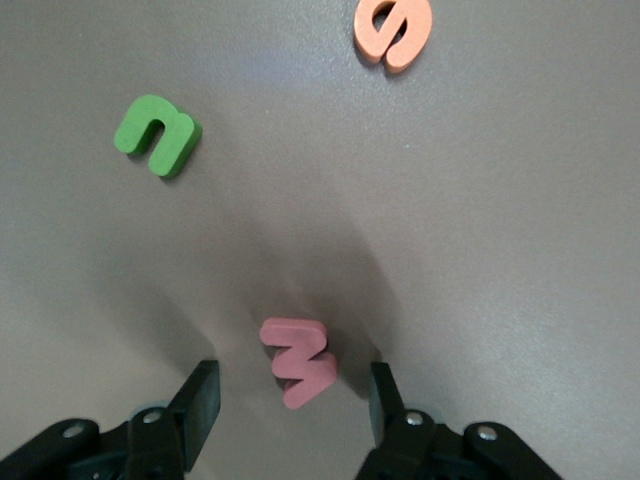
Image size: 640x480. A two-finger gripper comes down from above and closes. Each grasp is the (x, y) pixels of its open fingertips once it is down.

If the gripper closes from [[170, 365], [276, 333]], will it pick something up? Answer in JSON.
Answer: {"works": false, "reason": "finger_hits_object"}

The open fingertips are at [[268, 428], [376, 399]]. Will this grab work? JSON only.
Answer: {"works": false, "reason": "misses"}

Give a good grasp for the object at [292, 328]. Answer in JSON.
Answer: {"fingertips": [[247, 369], [358, 340]]}

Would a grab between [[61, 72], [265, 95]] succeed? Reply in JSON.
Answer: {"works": false, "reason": "slips"}

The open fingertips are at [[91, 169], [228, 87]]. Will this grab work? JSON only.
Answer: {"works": true}

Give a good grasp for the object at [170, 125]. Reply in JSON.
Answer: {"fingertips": [[106, 98], [215, 170]]}

